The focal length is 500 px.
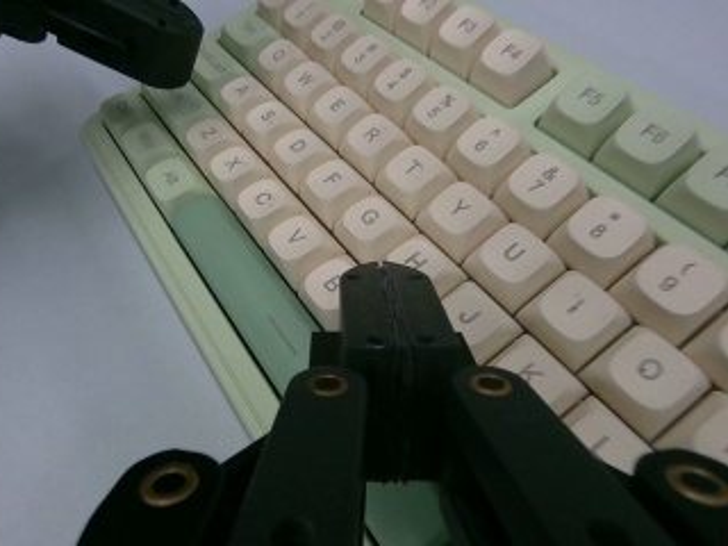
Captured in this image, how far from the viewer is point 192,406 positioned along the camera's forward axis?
0.481 ft

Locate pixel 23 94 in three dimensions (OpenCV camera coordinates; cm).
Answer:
(-17.8, -9.3, 24.7)

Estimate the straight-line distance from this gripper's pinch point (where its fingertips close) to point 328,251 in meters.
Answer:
0.027

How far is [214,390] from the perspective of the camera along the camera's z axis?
0.148 meters

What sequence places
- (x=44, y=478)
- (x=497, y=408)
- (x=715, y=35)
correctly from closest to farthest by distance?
(x=497, y=408)
(x=44, y=478)
(x=715, y=35)

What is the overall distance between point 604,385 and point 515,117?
8.1 cm

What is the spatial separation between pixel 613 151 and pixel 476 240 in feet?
0.136

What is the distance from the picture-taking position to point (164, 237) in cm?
15.2

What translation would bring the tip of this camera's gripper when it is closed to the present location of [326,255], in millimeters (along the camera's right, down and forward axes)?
(-13, -11, 19)

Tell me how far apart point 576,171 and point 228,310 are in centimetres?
9.9

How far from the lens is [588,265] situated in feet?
0.385

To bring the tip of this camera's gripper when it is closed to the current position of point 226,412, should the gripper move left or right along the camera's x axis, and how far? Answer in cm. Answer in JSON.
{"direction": "left", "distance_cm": 4.4}

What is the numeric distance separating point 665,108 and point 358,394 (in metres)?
0.114

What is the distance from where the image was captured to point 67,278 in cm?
18.0

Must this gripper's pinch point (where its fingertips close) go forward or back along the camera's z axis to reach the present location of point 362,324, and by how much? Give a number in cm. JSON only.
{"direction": "back", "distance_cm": 3.4}

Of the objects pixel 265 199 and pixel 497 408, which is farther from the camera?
pixel 265 199

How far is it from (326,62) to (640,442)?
0.479ft

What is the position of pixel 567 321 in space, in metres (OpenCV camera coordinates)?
(0.045, 0.011, 0.111)

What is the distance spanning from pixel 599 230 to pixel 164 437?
0.130m

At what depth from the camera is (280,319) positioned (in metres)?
0.125

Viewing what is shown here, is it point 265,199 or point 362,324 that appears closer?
point 362,324

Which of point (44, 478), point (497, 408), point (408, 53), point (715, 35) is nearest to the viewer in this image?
point (497, 408)

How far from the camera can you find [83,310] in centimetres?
17.1

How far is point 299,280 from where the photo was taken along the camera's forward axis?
13.0cm

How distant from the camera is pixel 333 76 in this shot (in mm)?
171

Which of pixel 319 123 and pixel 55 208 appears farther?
pixel 55 208

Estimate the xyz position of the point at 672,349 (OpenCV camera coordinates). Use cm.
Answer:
(6.3, 1.6, 10.4)
